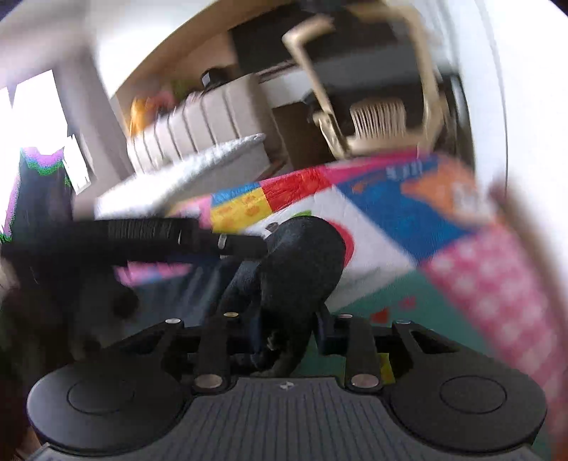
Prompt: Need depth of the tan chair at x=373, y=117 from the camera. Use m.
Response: Maybe 0.786 metres.

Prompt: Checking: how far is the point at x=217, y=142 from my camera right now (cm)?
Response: Looks like 141.1 centimetres.

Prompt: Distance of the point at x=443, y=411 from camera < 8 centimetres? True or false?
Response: true

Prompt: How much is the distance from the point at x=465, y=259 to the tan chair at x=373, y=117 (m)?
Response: Close to 0.755 metres.

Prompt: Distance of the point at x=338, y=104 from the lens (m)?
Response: Depth: 0.849 metres.

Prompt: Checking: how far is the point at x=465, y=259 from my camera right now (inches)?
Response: 7.2 inches, roughly.

